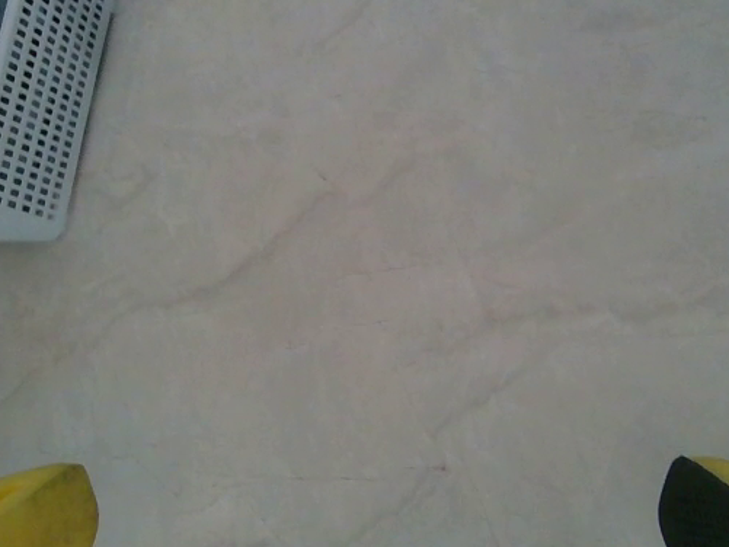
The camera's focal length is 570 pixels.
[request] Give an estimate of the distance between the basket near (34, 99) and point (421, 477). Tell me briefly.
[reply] roughly 46.4 cm
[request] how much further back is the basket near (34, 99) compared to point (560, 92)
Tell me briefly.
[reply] I'd say 20.6 cm.
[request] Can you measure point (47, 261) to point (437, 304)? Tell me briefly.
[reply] It comes to 43.9 cm.
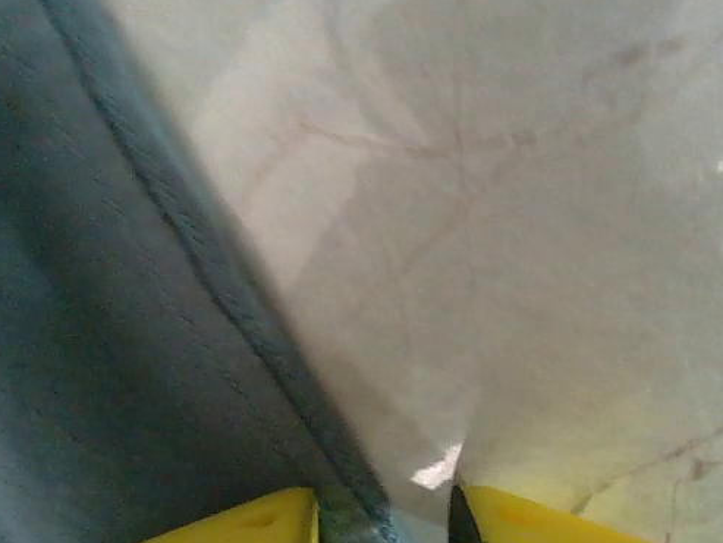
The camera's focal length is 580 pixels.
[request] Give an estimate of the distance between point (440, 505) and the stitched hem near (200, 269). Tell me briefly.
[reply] roughly 5.2 cm
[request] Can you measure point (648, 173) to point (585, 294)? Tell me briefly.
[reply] It comes to 1.6 cm.
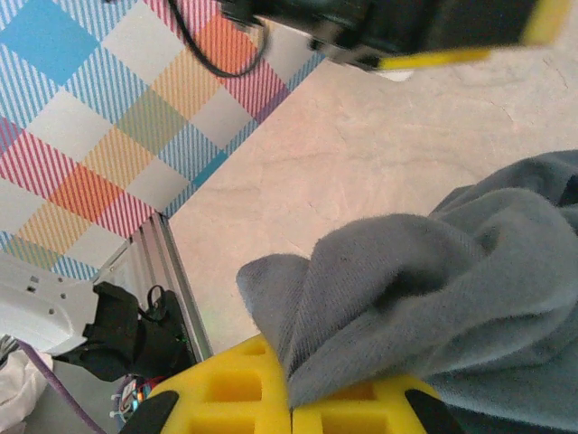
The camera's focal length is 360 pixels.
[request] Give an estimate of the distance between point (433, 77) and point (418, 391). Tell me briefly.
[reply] roughly 46.3 cm
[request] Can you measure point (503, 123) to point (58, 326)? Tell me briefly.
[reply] It comes to 47.7 cm.
